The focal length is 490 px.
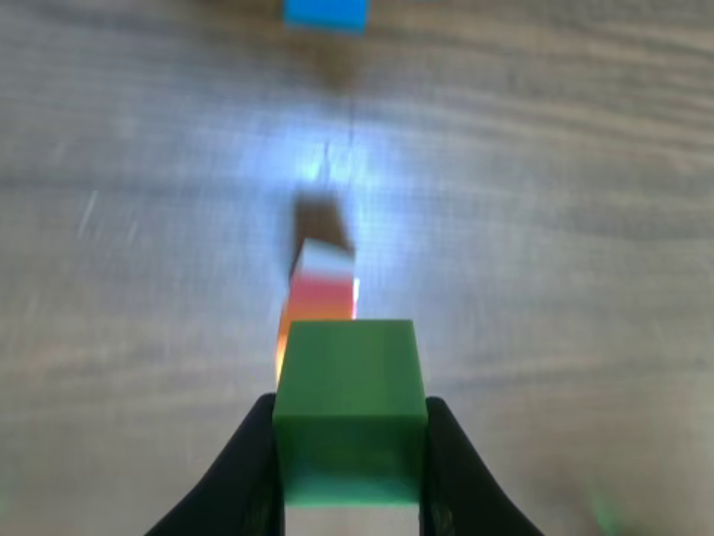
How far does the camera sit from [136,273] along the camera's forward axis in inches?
8.87

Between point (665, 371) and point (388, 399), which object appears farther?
point (665, 371)

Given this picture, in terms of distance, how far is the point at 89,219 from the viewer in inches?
8.33

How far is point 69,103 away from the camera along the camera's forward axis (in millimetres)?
189

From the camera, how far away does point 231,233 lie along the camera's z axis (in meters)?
0.22

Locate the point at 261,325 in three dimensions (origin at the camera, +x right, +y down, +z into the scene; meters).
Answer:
(-0.048, 0.029, 0.244)

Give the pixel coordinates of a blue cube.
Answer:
(325, 12)

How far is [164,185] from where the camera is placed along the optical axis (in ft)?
0.68

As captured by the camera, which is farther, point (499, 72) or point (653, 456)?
point (653, 456)

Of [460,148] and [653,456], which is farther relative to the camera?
[653,456]

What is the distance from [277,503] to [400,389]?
32 millimetres

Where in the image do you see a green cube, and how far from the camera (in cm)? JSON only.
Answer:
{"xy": [347, 395], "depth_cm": 8.4}

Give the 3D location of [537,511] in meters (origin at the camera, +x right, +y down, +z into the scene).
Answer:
(0.125, 0.168, 0.332)

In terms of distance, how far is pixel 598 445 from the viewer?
305mm

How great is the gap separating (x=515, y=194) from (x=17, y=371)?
0.857 feet

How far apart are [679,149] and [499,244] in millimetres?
89

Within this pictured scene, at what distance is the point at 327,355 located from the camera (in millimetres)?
93

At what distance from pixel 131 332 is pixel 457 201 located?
0.557 feet

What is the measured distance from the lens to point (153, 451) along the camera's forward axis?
28.1 centimetres
